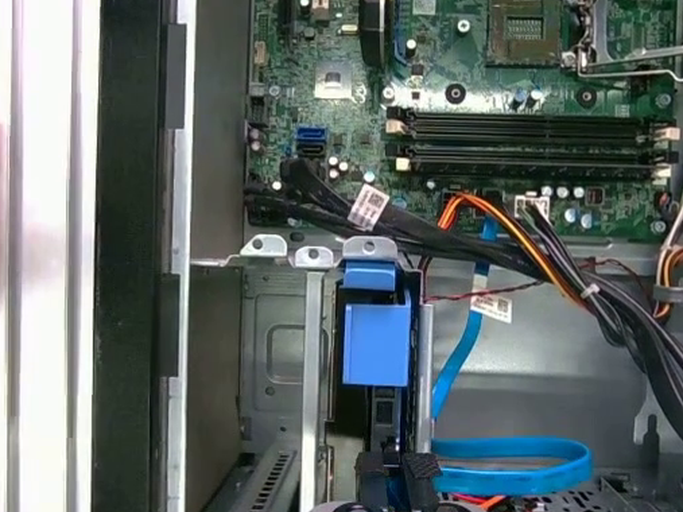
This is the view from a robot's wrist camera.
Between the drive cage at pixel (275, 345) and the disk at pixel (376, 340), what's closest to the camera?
the disk
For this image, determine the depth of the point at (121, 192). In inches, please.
approx. 6.3 in
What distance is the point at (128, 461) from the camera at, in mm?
approx. 161 mm
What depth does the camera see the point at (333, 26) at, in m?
approx. 0.317 m
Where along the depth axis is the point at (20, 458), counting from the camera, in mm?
approx. 348 mm
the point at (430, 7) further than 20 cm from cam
yes
